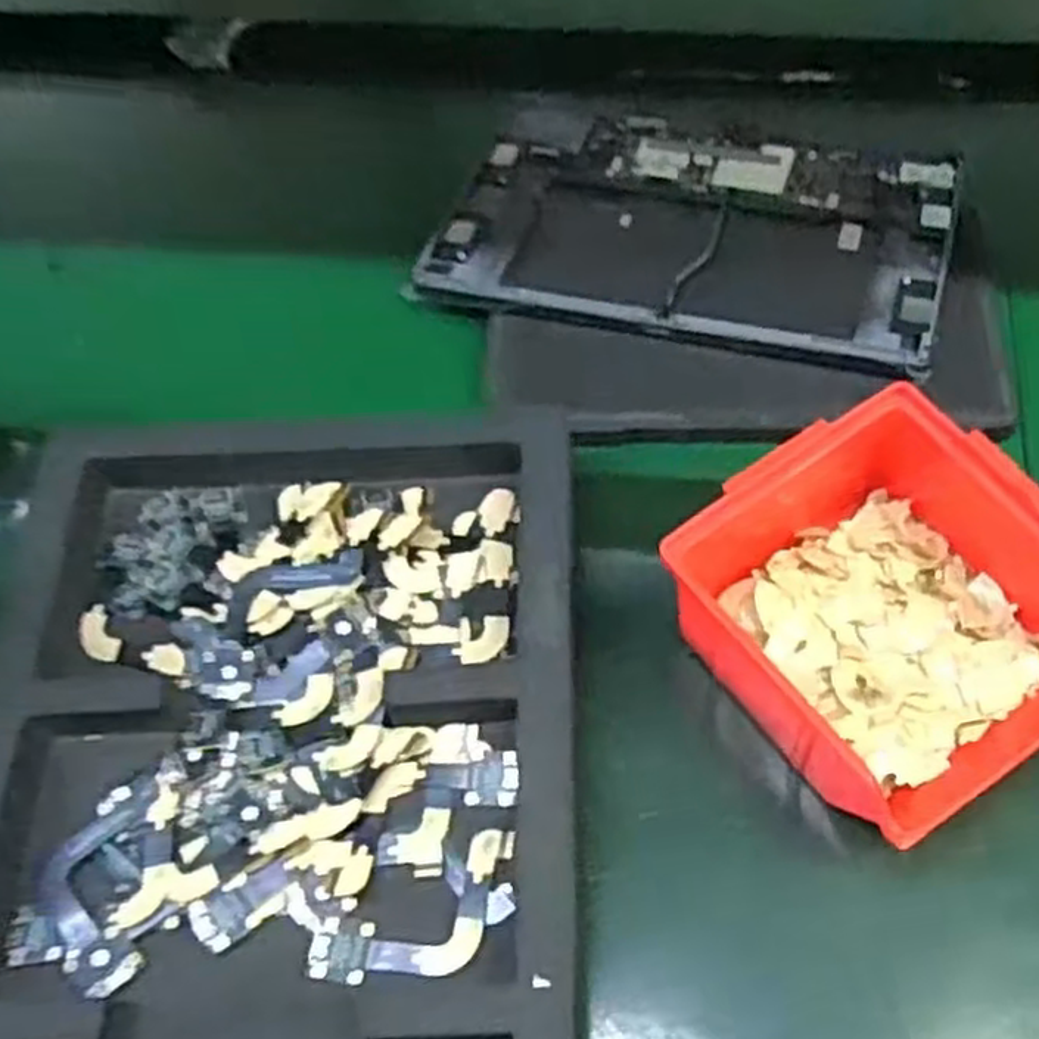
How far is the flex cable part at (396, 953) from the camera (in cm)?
35.4
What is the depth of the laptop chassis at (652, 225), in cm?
52.4
